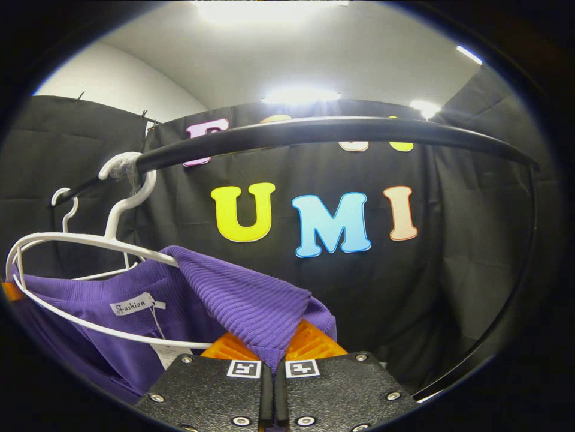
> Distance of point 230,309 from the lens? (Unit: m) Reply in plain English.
I'd estimate 0.098 metres.
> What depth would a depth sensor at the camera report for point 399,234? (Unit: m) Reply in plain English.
0.877 metres or so.
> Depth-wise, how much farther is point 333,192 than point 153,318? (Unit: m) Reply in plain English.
0.805 metres, approximately.
